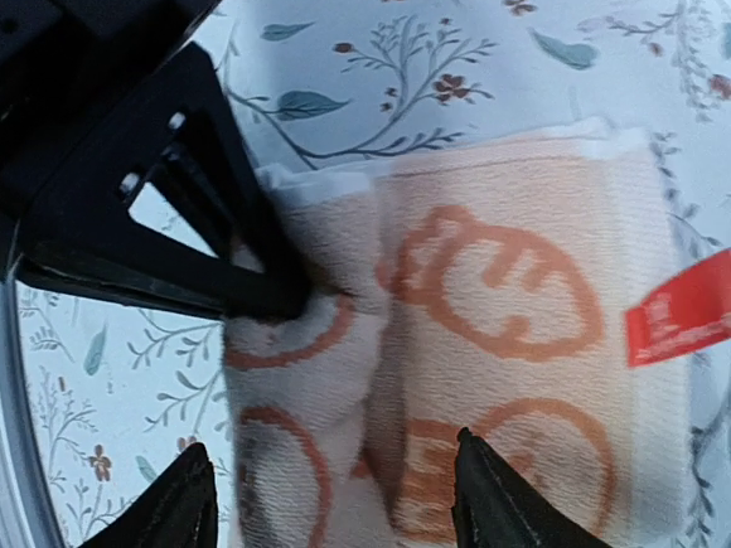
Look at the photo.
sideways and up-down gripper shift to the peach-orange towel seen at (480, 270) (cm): right by 4; up by 3
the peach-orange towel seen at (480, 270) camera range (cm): 12
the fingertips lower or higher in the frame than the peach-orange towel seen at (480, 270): lower
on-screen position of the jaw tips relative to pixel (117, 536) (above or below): above
